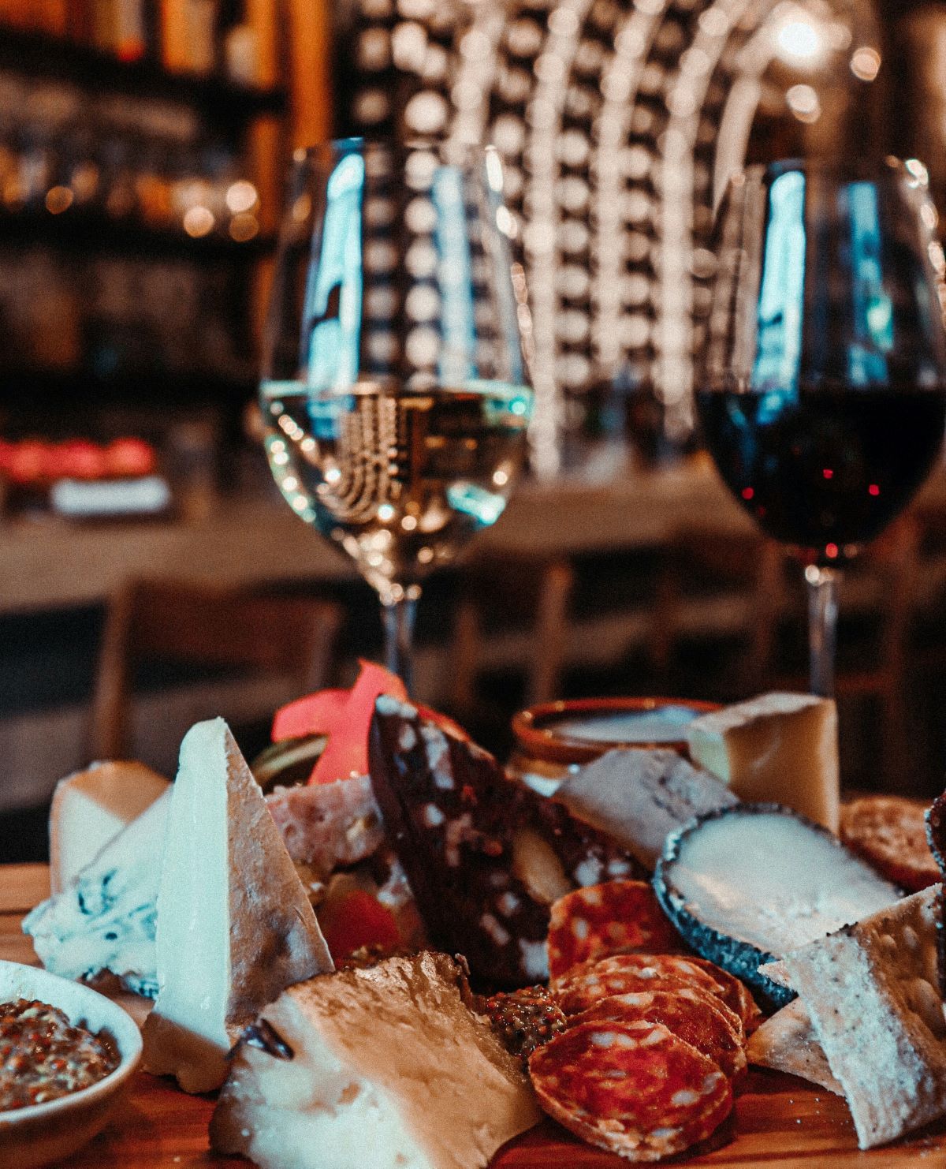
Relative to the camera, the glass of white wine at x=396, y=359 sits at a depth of 62.6 cm.
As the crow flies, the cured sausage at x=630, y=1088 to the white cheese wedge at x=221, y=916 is 9.9 cm.
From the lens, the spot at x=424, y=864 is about 50.1 cm away.
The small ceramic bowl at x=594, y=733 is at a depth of 60.8 cm.
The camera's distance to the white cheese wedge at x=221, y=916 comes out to 44.6 cm.
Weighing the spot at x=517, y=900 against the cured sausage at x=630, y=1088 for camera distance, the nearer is the cured sausage at x=630, y=1088.
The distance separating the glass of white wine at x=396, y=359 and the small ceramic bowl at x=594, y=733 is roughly 13.4 cm.
